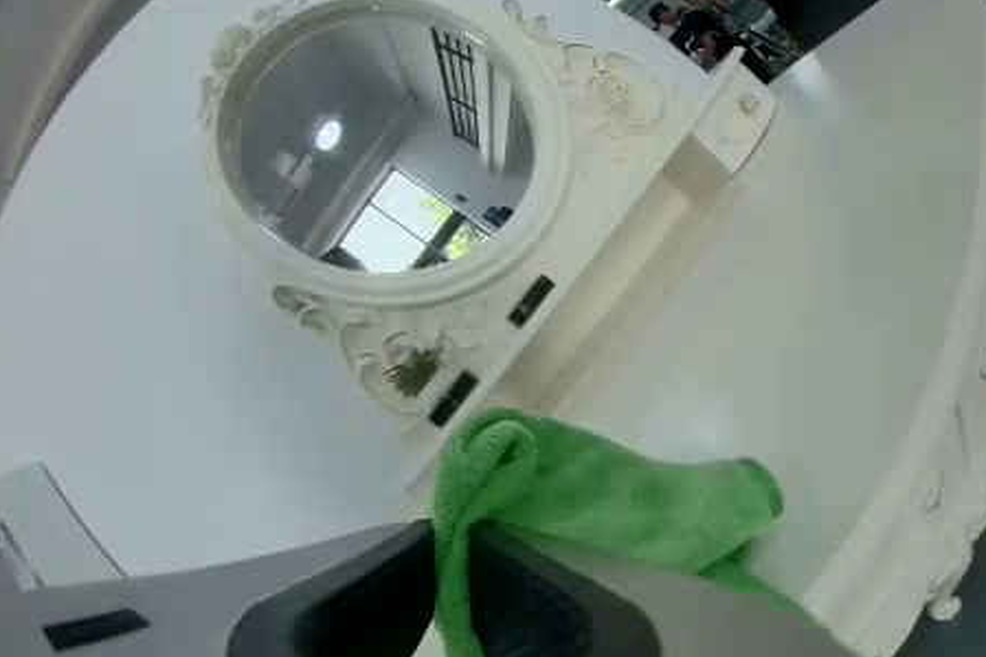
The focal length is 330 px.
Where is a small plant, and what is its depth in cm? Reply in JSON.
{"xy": [420, 365], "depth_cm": 40.7}
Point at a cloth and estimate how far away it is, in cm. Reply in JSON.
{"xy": [523, 471], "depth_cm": 10.8}
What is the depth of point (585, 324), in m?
0.440
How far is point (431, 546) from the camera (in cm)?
9.7
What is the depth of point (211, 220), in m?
0.520
